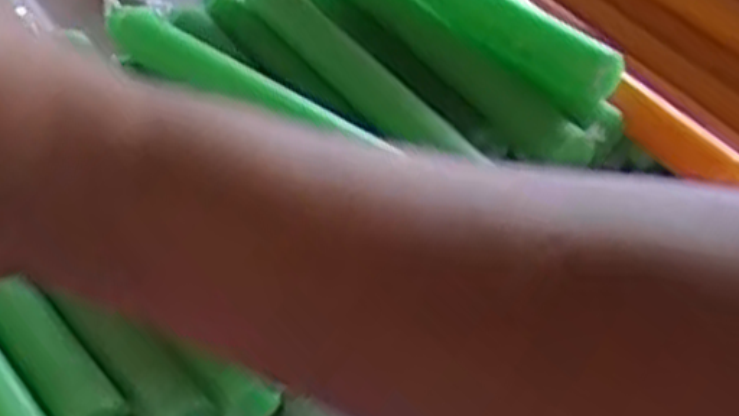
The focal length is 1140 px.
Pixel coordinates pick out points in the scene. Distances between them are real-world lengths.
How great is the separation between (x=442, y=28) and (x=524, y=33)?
52mm

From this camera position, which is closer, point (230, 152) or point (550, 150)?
point (230, 152)

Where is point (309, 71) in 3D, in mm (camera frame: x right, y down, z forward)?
(-29, -67, 560)

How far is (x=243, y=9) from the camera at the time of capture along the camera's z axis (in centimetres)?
58.6

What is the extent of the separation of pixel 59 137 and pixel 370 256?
0.227 feet

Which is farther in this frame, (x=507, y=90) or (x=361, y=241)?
(x=507, y=90)

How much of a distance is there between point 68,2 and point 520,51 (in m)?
0.36

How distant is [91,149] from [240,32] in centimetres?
35.9

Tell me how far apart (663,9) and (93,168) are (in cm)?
42.8

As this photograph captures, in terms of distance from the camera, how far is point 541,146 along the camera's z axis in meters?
0.50

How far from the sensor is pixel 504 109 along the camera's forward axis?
516mm

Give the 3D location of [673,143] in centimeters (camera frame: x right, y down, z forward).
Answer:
(13.1, -2.8, 48.8)

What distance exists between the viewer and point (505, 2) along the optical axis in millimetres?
520

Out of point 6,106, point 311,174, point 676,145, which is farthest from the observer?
point 676,145

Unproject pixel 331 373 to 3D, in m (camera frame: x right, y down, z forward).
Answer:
(-0.009, 0.039, 0.273)

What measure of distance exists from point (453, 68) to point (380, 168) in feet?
0.97

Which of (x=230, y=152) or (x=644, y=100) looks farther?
(x=644, y=100)

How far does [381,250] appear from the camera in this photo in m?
0.25

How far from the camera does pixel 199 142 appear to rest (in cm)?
24.5

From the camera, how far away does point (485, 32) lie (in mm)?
525

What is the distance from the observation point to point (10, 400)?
15.72 inches

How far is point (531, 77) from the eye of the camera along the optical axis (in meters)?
0.51

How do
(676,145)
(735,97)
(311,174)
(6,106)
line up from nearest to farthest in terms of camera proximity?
(6,106) < (311,174) < (676,145) < (735,97)
